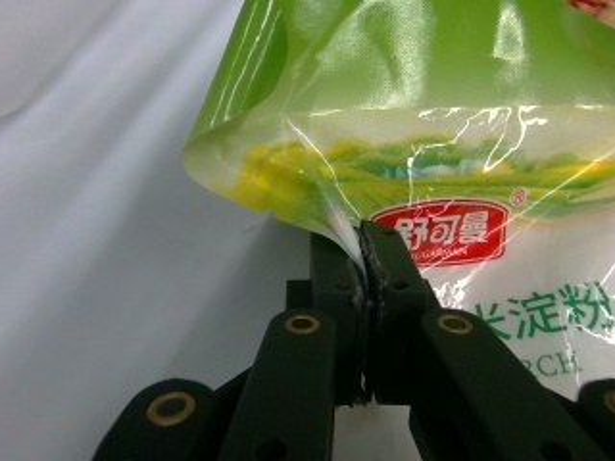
The direct distance between the surface at (162, 269) and the surface at (229, 346) works out to 3 centimetres.
From the lens, the surface at (179, 277) is about 13 centimetres away.
From the viewpoint of this photo, the surface at (229, 346) is 12 centimetres away.
The distance from the surface at (200, 64) to the surface at (364, 335) is 11 centimetres.
